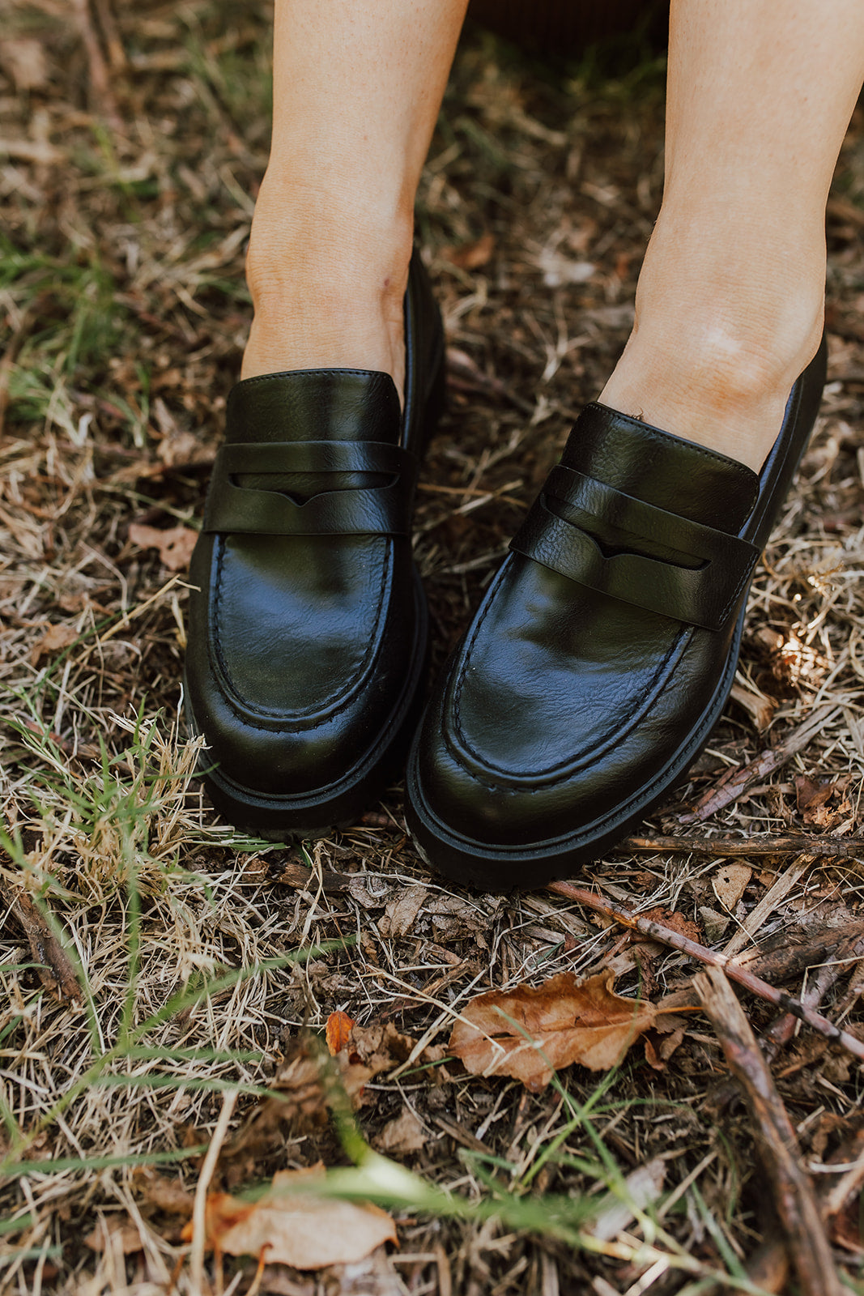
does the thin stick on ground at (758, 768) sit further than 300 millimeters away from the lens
Yes

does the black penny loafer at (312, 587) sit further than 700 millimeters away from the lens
No

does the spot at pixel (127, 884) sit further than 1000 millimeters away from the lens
No

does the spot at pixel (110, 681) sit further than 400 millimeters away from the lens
Yes

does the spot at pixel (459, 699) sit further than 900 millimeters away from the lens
No

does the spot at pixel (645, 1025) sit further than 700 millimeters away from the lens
No

